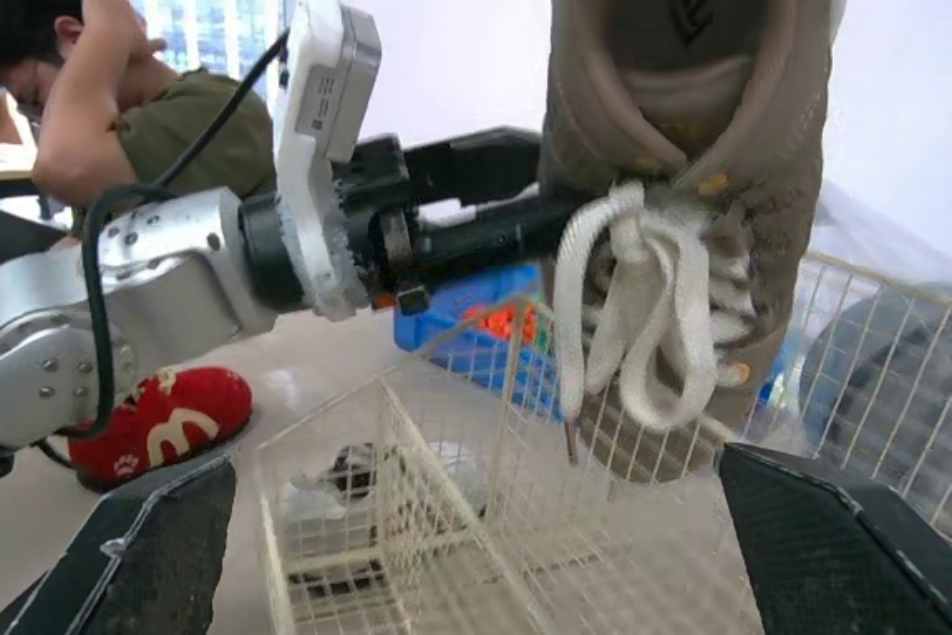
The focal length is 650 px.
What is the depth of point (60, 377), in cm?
23.8
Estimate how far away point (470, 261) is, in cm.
23.0
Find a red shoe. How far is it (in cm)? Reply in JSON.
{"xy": [183, 413], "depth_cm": 46.6}
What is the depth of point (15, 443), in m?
0.247
